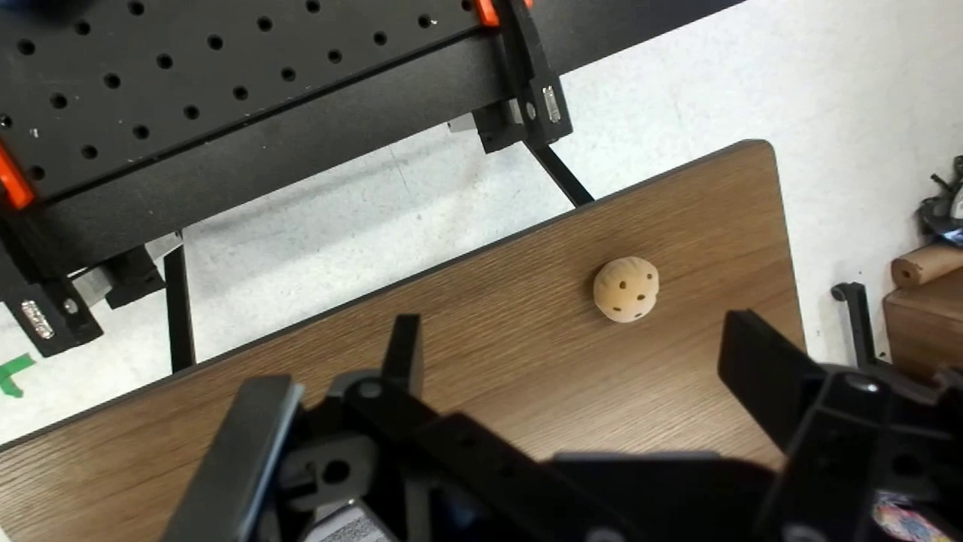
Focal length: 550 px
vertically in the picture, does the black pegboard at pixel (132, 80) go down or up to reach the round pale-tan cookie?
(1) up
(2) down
2

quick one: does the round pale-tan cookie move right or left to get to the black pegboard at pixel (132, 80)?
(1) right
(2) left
2

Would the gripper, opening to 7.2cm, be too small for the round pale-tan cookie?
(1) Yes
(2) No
2

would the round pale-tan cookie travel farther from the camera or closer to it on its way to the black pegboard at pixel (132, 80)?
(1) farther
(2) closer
2

